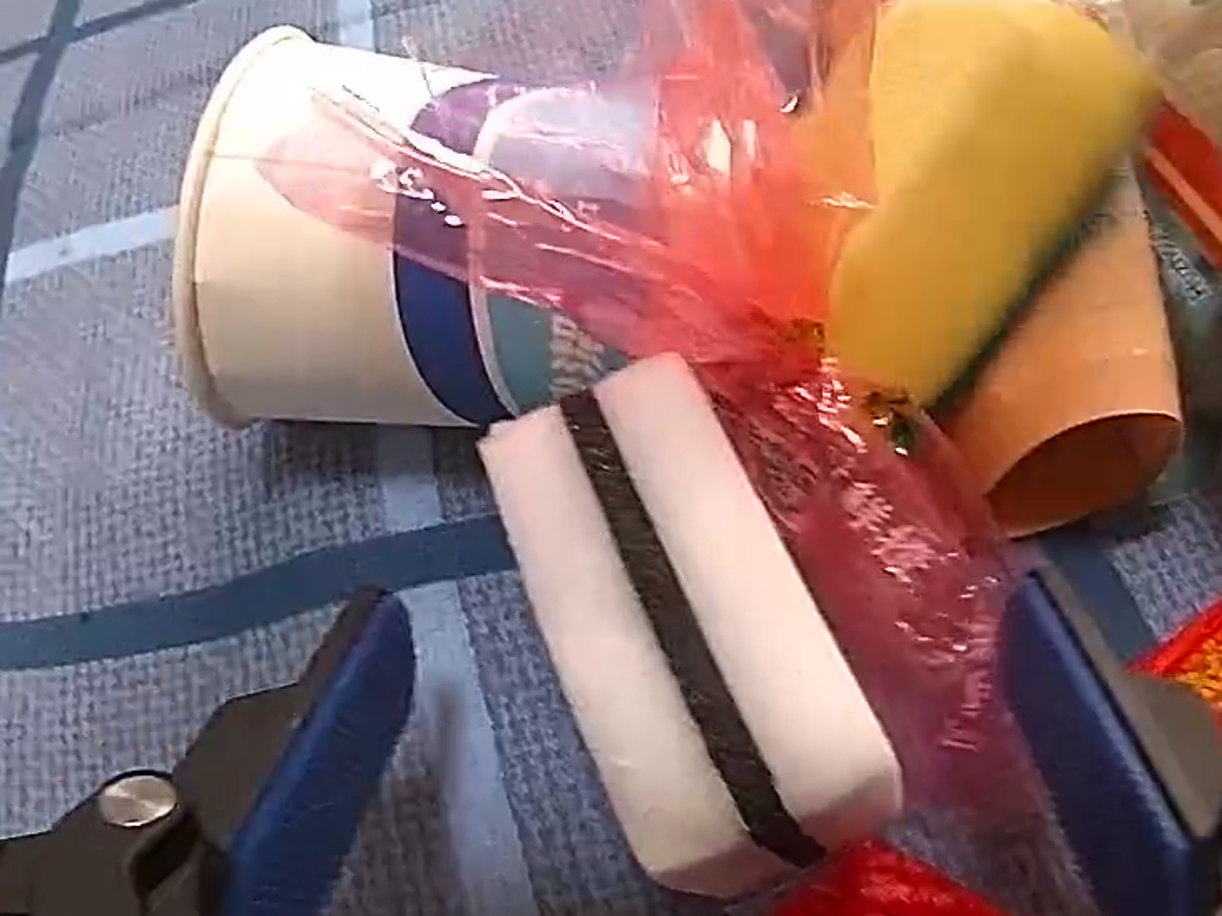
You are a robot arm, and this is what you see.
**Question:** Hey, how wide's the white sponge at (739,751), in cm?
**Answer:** About 2.7 cm

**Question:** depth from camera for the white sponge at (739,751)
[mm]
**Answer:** About 94 mm

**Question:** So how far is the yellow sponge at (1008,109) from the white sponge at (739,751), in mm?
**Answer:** About 90 mm

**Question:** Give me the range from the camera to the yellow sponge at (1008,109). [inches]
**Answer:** About 5.3 in

